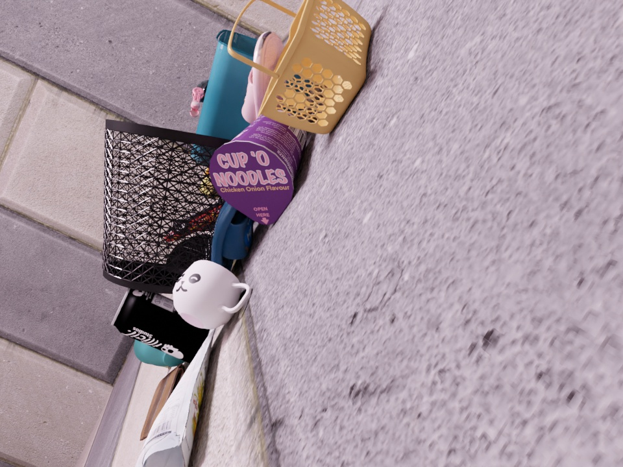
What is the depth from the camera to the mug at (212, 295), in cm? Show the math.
Edge pixels: (184, 271), (238, 311)
Actual size across the view ≈ 9.1 cm
Size in the image = √((238 - 184)² + (311 - 271)²) = 67 px
Focal length ≈ 600 px
Distance from the camera = focal length · actual size / size in the image = 600 · 9.1 / 67 = 81.5 cm
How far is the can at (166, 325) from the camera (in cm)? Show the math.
Edge pixels: (119, 305), (200, 346)
Actual size across the view ≈ 14.3 cm
Size in the image = √((200 - 119)² + (346 - 305)²) = 91 px
Distance from the camera = focal length · actual size / size in the image = 600 · 14.3 / 91 = 94.3 cm
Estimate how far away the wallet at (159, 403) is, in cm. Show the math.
Edge pixels: (183, 364), (140, 439)
Actual size across the view ≈ 14.5 cm
Size in the image = √((183 - 140)² + (439 - 364)²) = 86 px
Distance from the camera = focal length · actual size / size in the image = 600 · 14.5 / 86 = 101.2 cm
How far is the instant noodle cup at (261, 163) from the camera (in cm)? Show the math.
Edge pixels: (293, 128), (238, 211)
Actual size across the view ≈ 14.1 cm
Size in the image = √((293 - 238)² + (211 - 128)²) = 100 px
Distance from the camera = focal length · actual size / size in the image = 600 · 14.1 / 100 = 84.6 cm
